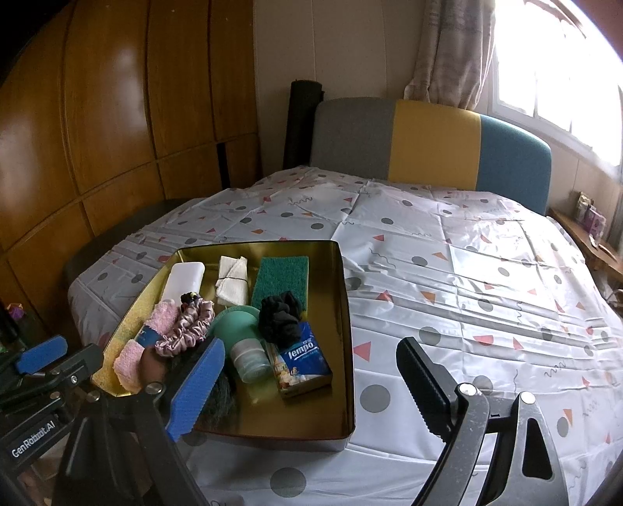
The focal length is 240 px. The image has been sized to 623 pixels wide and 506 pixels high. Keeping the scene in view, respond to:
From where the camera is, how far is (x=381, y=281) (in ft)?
1.16

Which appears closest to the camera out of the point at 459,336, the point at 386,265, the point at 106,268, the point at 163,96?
the point at 459,336

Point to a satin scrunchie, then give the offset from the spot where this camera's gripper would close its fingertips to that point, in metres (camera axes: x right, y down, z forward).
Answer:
[187,326], offset (-0.135, 0.023, 0.104)

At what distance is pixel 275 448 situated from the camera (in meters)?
0.17

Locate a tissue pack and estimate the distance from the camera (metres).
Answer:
(302, 357), 0.222 metres

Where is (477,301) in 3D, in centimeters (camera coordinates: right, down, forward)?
(26.7, 4.8, 31.2)

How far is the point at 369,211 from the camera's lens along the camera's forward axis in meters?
0.57

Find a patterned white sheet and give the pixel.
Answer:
(467, 272)

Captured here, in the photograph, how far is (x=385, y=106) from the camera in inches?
31.63

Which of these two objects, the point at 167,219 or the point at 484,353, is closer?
the point at 484,353

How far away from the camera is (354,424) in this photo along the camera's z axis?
143 mm

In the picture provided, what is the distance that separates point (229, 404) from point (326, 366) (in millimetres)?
104

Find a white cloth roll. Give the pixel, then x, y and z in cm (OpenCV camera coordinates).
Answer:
(232,278), at (-10.8, 1.0, 32.4)

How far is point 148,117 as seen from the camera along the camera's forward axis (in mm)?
679

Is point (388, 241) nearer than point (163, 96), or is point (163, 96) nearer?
point (388, 241)

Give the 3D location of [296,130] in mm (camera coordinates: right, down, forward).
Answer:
(-68, -723, 1076)

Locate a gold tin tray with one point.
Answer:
[343, 311]

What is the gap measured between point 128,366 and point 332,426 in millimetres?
226

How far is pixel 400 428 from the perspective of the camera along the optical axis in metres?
0.18

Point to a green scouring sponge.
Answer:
(280, 277)

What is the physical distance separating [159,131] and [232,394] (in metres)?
1.08

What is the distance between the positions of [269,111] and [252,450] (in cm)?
160.7

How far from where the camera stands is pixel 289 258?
1.136 feet
